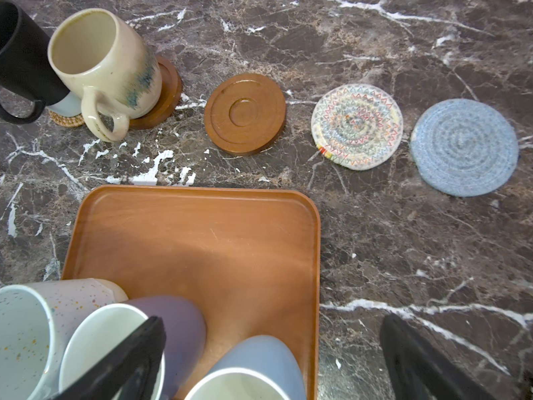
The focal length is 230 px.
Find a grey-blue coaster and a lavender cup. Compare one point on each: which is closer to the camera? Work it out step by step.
Grey-blue coaster: at (464, 150), depth ≈ 24.5 cm
Lavender cup: at (107, 327), depth ≈ 19.0 cm
Depths: 19.0 < 24.5
Closer to the camera: lavender cup
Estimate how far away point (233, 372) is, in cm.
13.7
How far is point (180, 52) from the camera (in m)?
0.347
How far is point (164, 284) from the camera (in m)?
0.263
